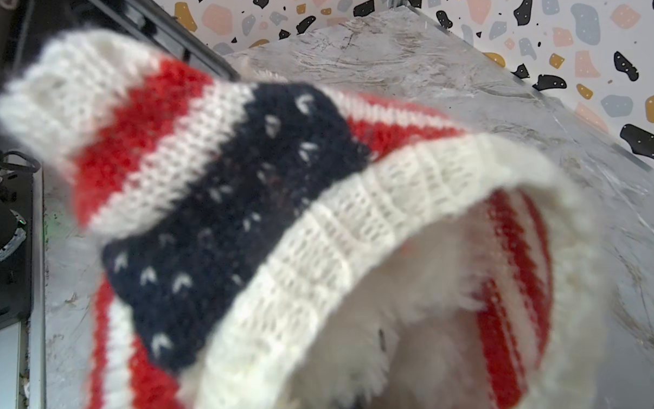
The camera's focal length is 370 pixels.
How far does the point at (547, 102) lie from the point of view of this shot (millimeters)?
I'd say 583 mm.
Is the gap between the camera and the point at (265, 98) smaller than 200 mm? Return a boolean.
True
Need the closer of the point at (232, 109) and the point at (465, 19) to the camera.
The point at (232, 109) is nearer.
Which lies at a shorter distance from the camera: the point at (573, 65) or the point at (625, 236)?
The closer one is the point at (625, 236).
How far does the camera sit from the point at (317, 74) (millimeters)?
About 605 mm.
